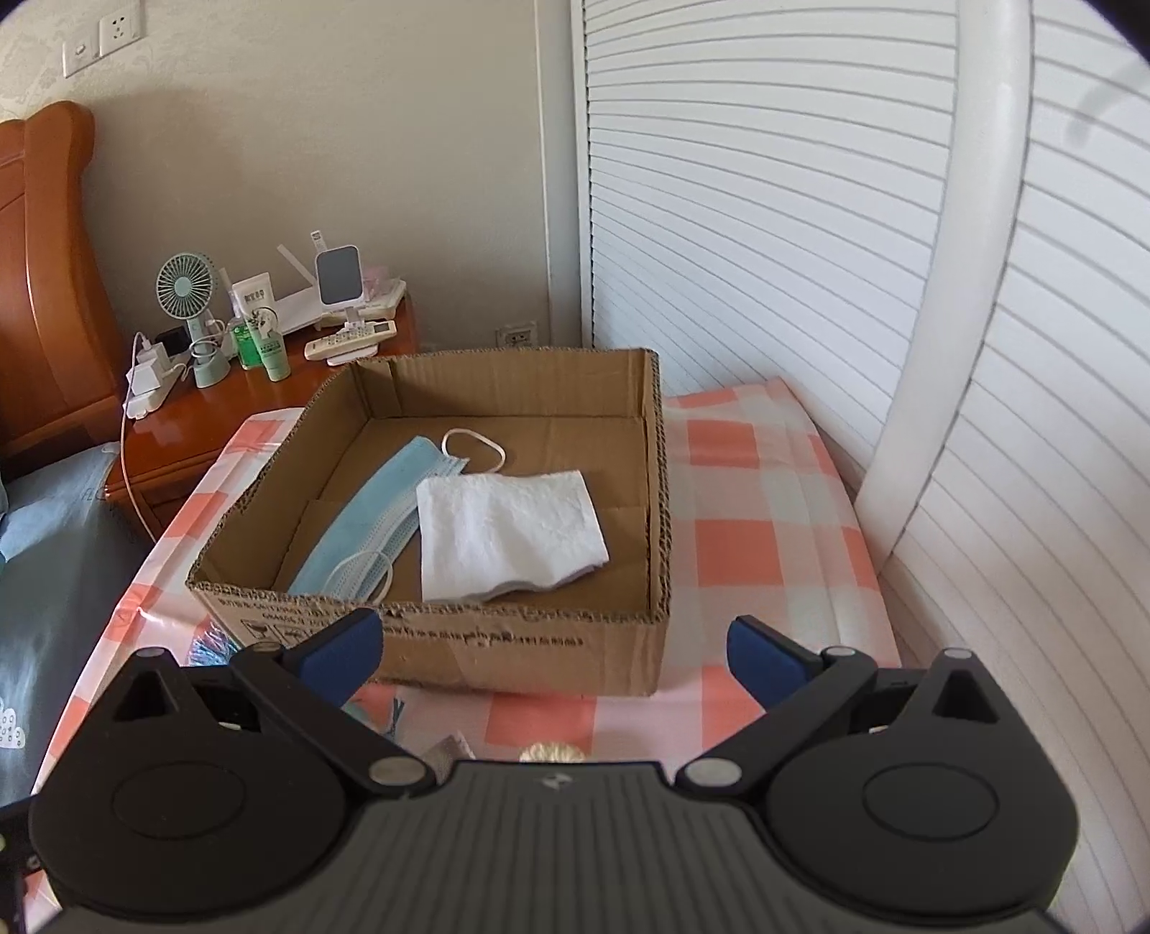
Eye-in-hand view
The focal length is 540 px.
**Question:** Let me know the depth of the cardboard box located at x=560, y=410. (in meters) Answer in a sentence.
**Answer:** The depth is 0.439 m.

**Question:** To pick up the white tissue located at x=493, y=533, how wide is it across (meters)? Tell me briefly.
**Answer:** About 0.110 m.

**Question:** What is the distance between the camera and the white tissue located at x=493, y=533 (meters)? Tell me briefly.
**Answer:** Maybe 0.322 m.

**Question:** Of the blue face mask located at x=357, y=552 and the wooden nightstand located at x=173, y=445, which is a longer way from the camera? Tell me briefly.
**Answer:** Farther: the wooden nightstand

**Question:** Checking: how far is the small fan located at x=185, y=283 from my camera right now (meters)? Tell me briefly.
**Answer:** Roughly 0.602 m from the viewpoint.

